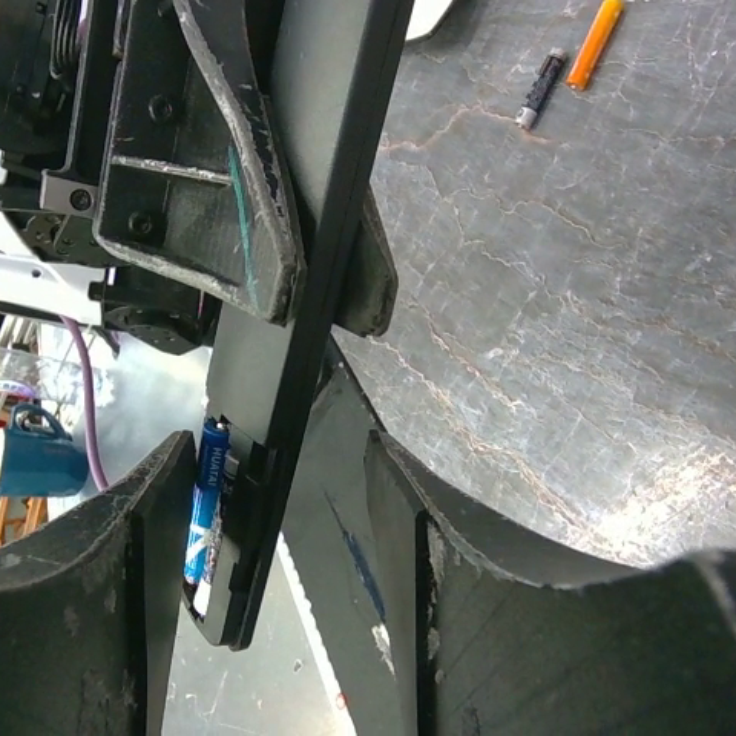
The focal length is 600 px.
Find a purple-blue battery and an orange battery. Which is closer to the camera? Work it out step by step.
Purple-blue battery: pixel (213, 448), depth ≈ 14.1 cm
Orange battery: pixel (607, 26), depth ≈ 30.3 cm
Comparison: 14.1 < 30.3
Answer: purple-blue battery
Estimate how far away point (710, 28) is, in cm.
26.7
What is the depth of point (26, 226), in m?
0.288
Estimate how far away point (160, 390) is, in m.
0.665
